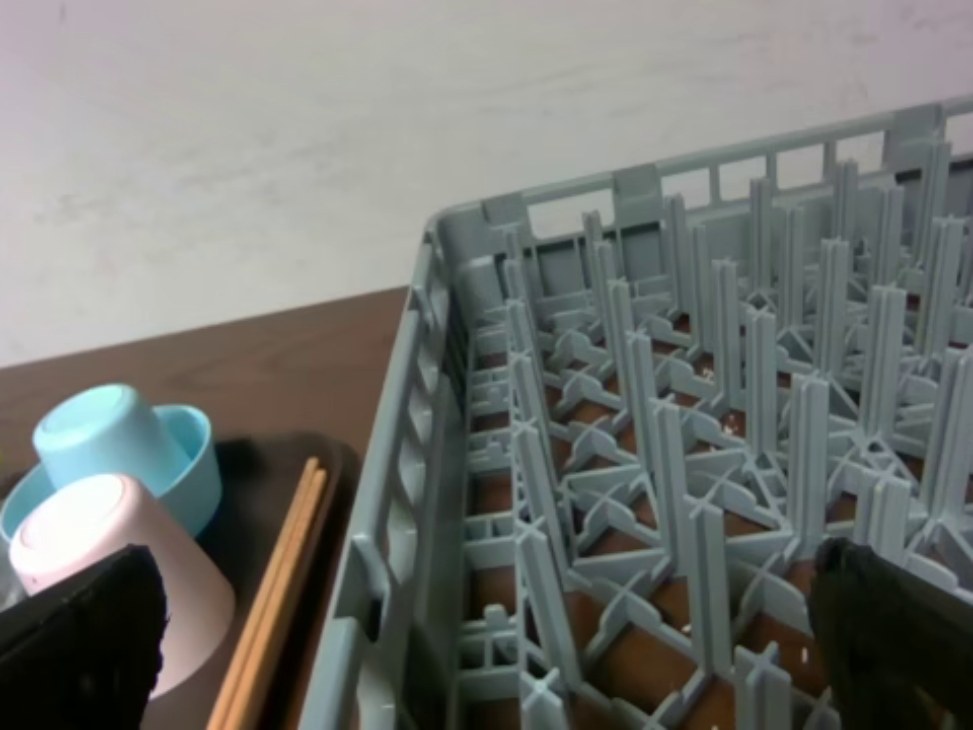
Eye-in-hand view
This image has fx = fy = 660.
Q: In the photo, does the bowl @ (191,495) lie right or left of the large grey plastic dishwasher rack @ (718,378)?
A: left
Q: As seen in the frame, should the bowl @ (191,495) be carried up or down to reach the large grey plastic dishwasher rack @ (718,378)?
A: up
Q: Would going 47 cm forward leave the gripper's fingertips short of the large grey plastic dishwasher rack @ (718,378)? (yes/no)
A: No.
Q: Does a forward move of 40 cm take the gripper's fingertips past the bowl @ (191,495)? (yes/no)
A: Yes.
